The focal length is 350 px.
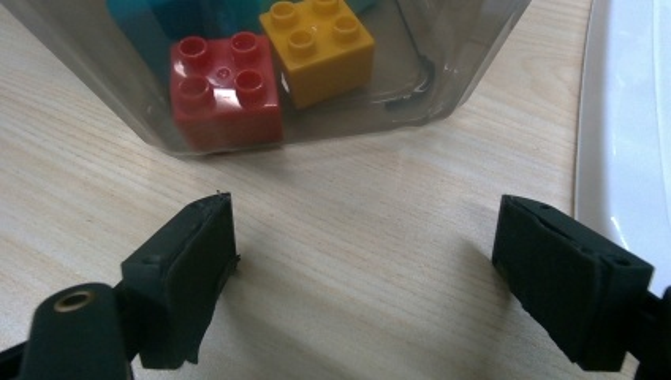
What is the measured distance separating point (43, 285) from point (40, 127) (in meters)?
0.064

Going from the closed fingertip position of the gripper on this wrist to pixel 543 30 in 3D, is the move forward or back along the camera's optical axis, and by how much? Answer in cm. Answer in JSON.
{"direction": "forward", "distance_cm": 4.4}

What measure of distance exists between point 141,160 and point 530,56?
0.162 m

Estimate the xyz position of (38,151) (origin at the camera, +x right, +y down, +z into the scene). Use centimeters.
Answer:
(-10.6, -1.4, 12.2)

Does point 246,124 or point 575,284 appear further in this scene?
point 246,124

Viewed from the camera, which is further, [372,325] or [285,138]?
[285,138]

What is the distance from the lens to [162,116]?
10.0cm

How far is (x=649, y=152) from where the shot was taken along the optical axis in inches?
4.35

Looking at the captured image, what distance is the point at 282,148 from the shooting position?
0.124 m

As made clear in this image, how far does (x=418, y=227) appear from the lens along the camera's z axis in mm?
109

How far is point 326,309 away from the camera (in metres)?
0.097

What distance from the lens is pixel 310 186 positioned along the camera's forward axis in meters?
0.116

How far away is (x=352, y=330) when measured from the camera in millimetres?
94

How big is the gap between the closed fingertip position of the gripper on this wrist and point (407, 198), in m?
0.016

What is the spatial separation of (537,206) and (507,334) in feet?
0.127

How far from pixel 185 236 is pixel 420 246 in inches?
2.69

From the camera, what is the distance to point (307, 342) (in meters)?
0.092

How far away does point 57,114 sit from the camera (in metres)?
0.130

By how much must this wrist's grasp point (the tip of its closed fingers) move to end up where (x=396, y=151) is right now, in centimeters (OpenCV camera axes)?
(1.3, -2.0, 1.1)

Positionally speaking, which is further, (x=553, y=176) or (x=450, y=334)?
(x=553, y=176)

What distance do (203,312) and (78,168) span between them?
0.084 m

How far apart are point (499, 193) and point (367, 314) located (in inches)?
2.36

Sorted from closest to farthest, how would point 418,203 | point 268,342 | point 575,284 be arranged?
point 575,284, point 268,342, point 418,203

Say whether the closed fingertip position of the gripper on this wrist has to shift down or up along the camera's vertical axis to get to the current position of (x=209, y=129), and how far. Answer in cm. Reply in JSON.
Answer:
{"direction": "up", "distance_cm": 2.5}

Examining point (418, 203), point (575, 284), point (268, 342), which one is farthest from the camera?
point (418, 203)

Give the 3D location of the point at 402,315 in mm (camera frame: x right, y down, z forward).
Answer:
(19, 35, 96)

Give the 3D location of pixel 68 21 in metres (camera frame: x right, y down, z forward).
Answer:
(-0.056, -0.036, 0.072)
